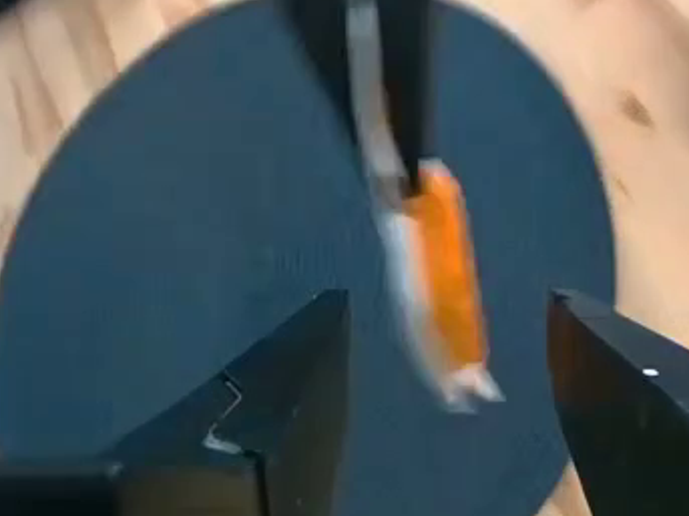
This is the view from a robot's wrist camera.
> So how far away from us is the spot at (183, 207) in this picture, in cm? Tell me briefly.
Roughly 40 cm.
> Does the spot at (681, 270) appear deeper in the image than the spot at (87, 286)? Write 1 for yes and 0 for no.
0
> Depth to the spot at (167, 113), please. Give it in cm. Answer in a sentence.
The spot at (167, 113) sits about 43 cm away.
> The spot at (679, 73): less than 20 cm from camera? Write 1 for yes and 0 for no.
0
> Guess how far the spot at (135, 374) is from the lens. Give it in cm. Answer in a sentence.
The spot at (135, 374) sits about 38 cm away.
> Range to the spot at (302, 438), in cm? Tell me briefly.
About 7 cm.
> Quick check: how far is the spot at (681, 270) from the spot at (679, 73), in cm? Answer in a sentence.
That's roughly 10 cm.
